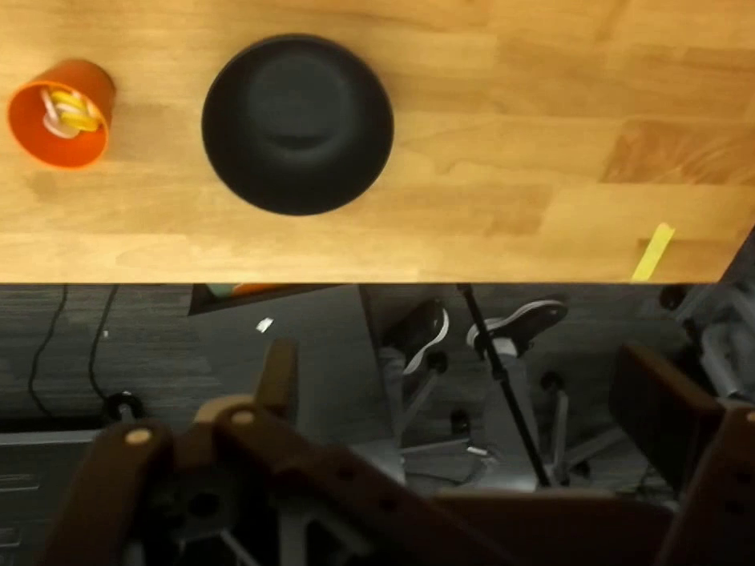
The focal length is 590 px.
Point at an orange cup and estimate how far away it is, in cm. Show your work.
Location: (102, 88)
Endpoints: (51, 165), (68, 60)
Span in pixels = √((68 - 51)² + (165 - 60)²) = 106 px
Actual span ≈ 9.1 cm
Distance = focal length · actual span / span in pixels = 590 · 9.1 / 106 = 50.7 cm
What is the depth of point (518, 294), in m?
1.825
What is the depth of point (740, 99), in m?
0.607
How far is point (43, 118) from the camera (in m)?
0.515
